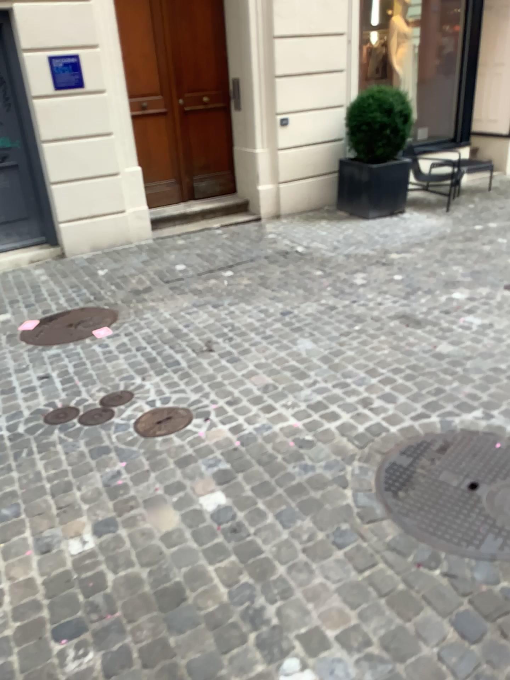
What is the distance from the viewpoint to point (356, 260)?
4.88 metres

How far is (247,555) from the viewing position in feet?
6.21

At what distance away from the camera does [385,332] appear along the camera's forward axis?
3439mm

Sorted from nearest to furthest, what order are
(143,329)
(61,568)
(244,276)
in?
(61,568) → (143,329) → (244,276)

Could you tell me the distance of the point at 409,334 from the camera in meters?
3.37

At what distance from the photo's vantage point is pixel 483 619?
1.58m

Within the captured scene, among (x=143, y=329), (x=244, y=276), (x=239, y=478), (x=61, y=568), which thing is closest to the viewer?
(x=61, y=568)

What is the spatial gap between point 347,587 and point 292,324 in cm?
215

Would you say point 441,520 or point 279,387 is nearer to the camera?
point 441,520

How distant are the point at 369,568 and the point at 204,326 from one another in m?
2.31

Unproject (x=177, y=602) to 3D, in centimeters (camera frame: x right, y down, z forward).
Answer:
(-24, 85, 175)

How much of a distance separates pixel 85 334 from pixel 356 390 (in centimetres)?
209

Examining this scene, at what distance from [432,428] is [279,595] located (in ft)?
3.57

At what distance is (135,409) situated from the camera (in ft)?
9.55

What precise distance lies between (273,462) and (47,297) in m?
3.16

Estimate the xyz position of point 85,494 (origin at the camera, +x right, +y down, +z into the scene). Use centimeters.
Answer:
(-70, 67, 230)

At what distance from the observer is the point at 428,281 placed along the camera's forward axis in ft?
13.9

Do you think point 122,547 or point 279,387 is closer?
point 122,547

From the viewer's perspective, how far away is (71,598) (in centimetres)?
181

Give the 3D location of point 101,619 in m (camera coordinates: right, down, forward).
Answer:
(-0.48, 0.89, 1.73)

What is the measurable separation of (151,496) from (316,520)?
68 cm

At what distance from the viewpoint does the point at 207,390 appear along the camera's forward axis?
3.00 m
